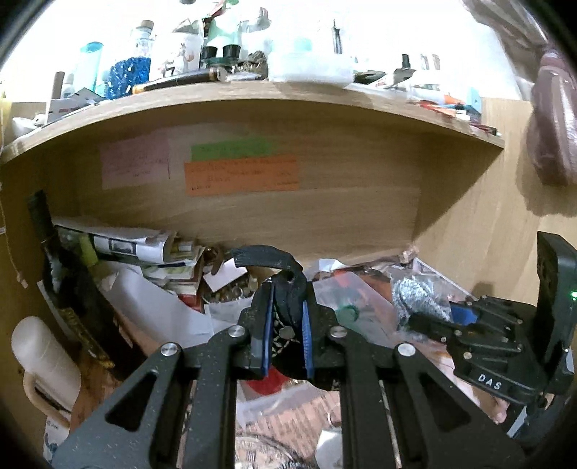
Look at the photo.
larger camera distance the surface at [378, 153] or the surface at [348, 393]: The surface at [378, 153].
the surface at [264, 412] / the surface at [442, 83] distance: 51.3 cm.
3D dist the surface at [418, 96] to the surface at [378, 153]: 20.0 cm.
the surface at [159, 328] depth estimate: 26.5 cm.
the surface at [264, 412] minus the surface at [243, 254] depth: 5.6 cm.
